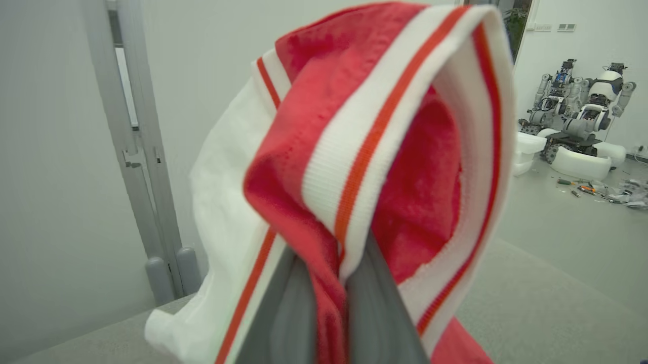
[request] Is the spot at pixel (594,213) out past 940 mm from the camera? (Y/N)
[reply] Y
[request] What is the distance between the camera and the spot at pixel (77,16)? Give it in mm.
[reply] Roughly 361 mm
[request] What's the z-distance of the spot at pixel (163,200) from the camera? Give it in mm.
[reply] Roughly 541 mm
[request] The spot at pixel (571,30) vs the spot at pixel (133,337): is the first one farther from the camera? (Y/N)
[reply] Y
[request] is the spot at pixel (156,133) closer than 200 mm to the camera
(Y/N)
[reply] N
